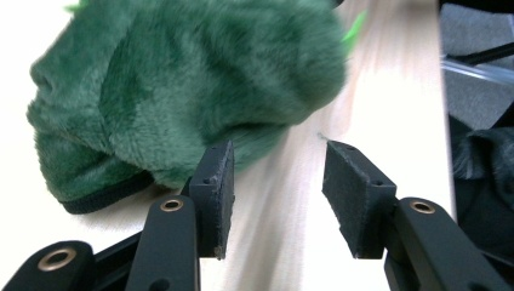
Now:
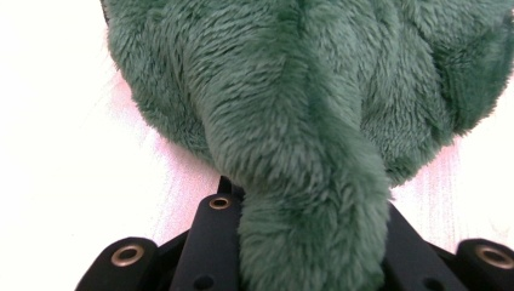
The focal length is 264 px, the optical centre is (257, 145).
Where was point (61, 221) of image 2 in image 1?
[11, 178]
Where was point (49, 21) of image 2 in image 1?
[37, 51]
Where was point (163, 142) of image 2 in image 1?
hidden
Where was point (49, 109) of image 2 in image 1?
[22, 107]
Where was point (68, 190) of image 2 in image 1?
[21, 159]
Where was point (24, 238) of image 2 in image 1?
out of view
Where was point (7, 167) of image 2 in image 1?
out of view
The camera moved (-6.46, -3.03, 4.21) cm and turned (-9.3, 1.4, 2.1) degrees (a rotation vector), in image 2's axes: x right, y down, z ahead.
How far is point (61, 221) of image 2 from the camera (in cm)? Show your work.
Same point in image 1: (11, 178)
Lens distortion: small
Corrected for the turn = (11, 178) rotated by (9.3, -1.4, -2.1) degrees = (2, 144)
Shift in y = 144 - 221 = -77 px
Pixels from centre = 144 - 145 = -1 px
Depth = (focal length * move down - pixels from centre * move ahead) / shift = (264 * (-3.03) - (-1) * 4.21) / (-77) = (-799.92 - (-4.21)) / (-77) = -795.71 / (-77) = 10.3 cm
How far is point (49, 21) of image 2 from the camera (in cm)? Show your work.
Same point in image 1: (37, 51)
Lens distortion: small
Corrected for the turn = (37, 51) rotated by (9.3, -1.4, -2.1) degrees = (4, 6)
Shift in x = 4 - 49 = -45 px
Pixels from centre = 4 - 257 = -253 px
Depth = (focal length * move right - pixels from centre * move ahead) / shift = (264 * (-6.46) - (-253) * 4.21) / (-45) = (-1705.44 - (-1065.13)) / (-45) = -640.31 / (-45) = 14.2 cm
